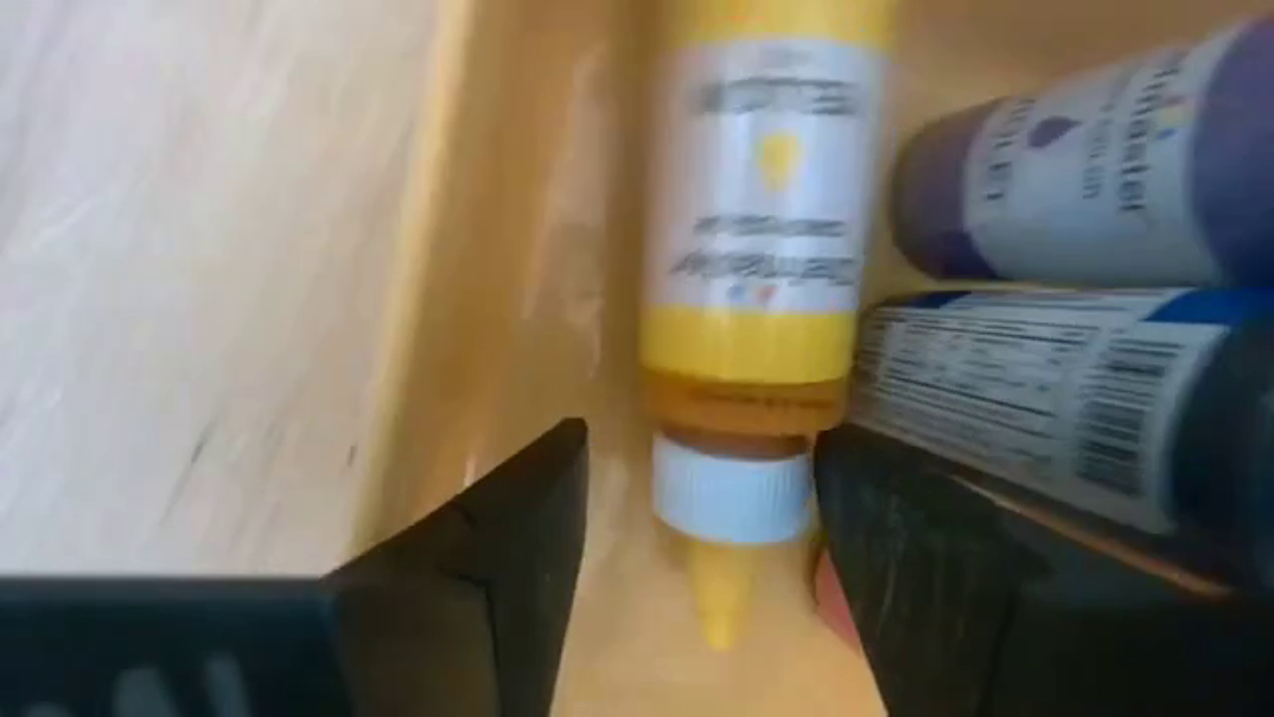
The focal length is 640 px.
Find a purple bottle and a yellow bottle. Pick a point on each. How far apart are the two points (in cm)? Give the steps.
Purple bottle: pixel (1089, 182), depth ≈ 8.0 cm
Yellow bottle: pixel (771, 98), depth ≈ 8.3 cm
Gap across the image ≈ 4.1 cm
Depth gap = 8.3 − 8.0 = 0.3 cm
Distance = √(gap across the image² + depth gap²) = √(4.1² + 0.3²) = 4.1 cm
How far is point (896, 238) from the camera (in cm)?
12.1
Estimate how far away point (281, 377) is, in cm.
10.9
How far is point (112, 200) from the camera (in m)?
0.101
